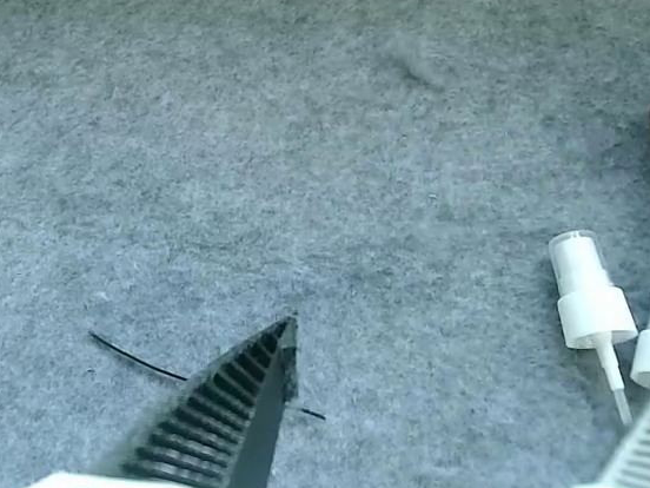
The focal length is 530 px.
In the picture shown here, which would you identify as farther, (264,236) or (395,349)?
(264,236)

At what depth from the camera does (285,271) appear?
0.757 feet

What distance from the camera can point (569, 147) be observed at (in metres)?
0.236

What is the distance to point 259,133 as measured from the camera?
0.263 m

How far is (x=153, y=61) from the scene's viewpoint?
293 mm

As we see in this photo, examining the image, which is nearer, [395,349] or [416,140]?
[395,349]

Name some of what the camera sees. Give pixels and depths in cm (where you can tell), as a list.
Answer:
- spray tops [584, 302]: 19.0 cm
- thin black strand [131, 356]

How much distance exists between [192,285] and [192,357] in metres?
0.032

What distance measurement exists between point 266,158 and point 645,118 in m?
0.170

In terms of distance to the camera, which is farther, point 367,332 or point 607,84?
point 607,84

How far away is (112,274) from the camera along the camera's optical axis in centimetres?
24.2

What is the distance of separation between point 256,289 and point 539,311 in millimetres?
115

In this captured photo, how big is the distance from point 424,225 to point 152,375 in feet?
0.431

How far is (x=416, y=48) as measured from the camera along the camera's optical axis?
10.64 inches

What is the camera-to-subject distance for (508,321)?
209mm

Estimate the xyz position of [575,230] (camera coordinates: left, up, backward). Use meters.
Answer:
(-0.102, 0.005, -0.221)

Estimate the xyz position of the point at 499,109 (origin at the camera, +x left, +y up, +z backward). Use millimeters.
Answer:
(-81, 62, -249)

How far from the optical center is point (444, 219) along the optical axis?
0.755 ft
